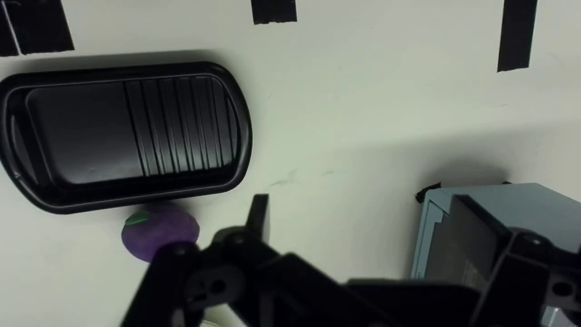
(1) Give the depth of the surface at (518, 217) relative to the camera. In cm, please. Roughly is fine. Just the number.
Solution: 39
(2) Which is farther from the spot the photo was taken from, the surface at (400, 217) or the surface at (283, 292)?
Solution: surface at (400, 217)
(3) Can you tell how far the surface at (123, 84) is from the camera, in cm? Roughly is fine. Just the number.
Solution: 36
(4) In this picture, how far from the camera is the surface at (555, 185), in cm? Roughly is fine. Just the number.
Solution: 56
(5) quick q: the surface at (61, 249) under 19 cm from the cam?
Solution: Nope.
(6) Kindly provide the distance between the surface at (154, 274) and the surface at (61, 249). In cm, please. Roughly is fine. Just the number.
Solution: 41
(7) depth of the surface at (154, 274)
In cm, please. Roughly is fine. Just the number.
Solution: 10
